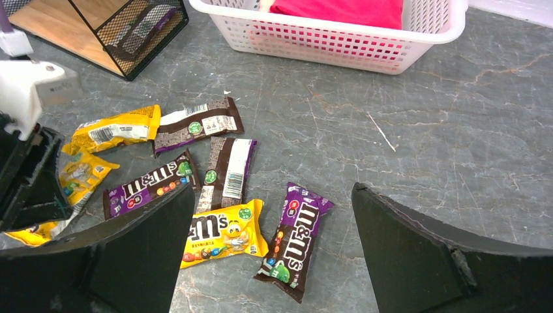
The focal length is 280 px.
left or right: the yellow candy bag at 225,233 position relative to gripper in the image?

left

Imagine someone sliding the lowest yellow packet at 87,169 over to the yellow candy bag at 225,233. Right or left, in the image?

right

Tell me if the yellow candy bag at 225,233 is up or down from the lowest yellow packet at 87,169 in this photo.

down

